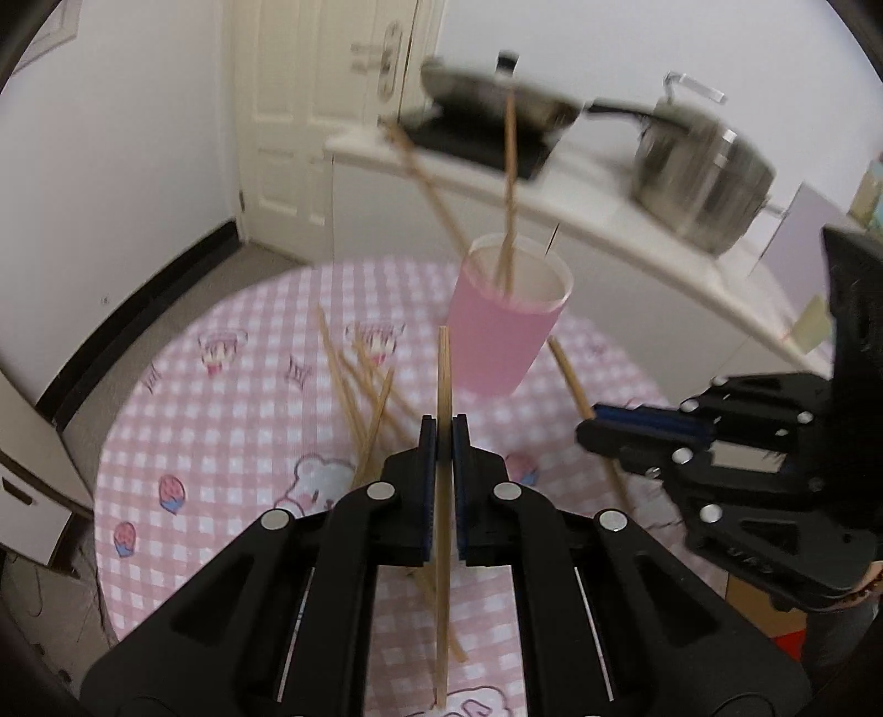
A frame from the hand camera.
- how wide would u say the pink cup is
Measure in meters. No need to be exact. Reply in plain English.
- Probably around 0.07 metres.
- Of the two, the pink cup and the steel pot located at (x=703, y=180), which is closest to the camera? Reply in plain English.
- The pink cup, I think.
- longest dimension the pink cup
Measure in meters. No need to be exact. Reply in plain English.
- around 0.13 metres
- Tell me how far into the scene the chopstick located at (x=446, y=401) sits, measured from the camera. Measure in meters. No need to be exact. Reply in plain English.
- Somewhere near 0.13 metres.
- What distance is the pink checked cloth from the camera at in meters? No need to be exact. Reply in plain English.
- It's 0.23 metres away.
